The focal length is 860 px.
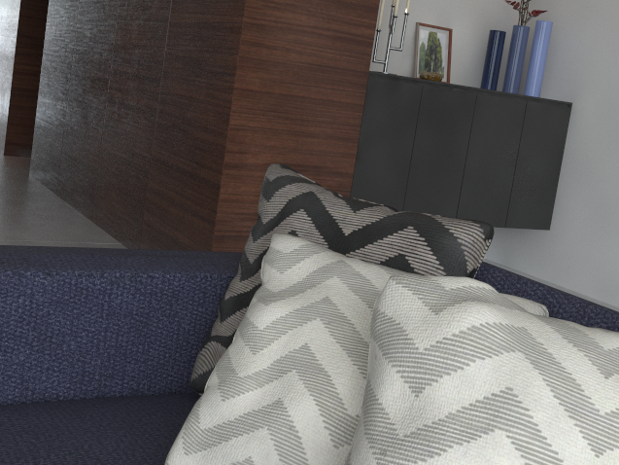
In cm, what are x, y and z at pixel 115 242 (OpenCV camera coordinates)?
(-88, 5, 387)

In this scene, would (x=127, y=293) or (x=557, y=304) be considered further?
(x=127, y=293)

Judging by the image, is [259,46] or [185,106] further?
[185,106]

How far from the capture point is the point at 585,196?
3819 millimetres

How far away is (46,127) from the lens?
5117 millimetres

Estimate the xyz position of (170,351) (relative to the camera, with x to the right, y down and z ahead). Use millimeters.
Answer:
(-232, 197, 1438)

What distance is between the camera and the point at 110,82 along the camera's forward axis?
13.5 feet

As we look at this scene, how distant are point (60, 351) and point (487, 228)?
685 mm

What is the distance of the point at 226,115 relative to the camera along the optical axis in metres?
2.99

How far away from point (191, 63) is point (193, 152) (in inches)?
13.9

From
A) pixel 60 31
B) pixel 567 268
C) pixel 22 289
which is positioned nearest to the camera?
pixel 22 289

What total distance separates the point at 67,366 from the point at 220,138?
1.76 metres

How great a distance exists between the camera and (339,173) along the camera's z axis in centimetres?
326

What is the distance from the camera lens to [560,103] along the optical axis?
384cm

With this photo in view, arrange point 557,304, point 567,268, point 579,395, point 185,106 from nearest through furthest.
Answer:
point 579,395
point 557,304
point 185,106
point 567,268

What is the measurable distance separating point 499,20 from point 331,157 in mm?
1369

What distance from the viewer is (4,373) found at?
1.30m

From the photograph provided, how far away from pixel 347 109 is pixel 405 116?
0.31 metres

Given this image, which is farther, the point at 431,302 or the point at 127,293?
the point at 127,293

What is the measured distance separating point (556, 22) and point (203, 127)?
1.84 m

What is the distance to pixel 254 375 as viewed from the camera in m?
1.10

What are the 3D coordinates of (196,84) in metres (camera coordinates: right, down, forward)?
(-0.43, -0.56, 3.23)

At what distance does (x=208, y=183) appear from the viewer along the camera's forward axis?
3.10 meters
